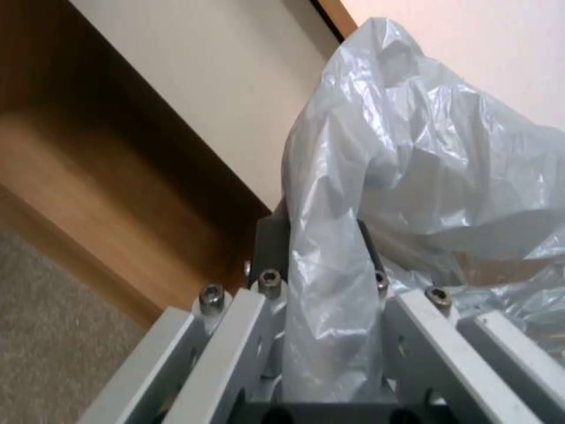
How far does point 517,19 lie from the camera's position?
0.508 m

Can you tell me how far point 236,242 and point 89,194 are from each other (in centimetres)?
26.6

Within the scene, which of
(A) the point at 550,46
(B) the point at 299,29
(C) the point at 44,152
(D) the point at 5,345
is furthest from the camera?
(A) the point at 550,46

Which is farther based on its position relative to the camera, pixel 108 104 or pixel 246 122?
pixel 108 104

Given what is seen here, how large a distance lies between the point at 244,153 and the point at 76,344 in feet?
0.988

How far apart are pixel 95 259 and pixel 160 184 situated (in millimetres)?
171

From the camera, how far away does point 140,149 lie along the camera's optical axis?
532mm

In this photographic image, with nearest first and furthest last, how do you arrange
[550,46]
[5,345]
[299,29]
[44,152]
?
[299,29] → [5,345] → [44,152] → [550,46]

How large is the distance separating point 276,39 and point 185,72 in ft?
0.293

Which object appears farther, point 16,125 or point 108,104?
point 108,104

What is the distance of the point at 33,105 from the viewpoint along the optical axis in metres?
0.415

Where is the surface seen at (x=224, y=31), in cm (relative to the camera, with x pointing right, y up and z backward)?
(-5.0, 11.8, -25.1)

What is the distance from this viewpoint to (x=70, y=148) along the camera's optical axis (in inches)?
16.81

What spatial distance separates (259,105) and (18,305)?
359mm

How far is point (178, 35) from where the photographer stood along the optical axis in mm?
255

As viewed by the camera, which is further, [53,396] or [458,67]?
[458,67]

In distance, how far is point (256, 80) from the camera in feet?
0.873

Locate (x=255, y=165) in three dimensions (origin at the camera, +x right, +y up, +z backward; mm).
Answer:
(-27, 35, -301)

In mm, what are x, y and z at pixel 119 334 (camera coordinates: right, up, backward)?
(-235, -136, -408)

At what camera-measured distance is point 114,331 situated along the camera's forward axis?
40.6 centimetres

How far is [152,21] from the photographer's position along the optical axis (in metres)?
0.251

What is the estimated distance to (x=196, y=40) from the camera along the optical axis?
10.05 inches

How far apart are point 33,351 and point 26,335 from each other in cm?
1.8
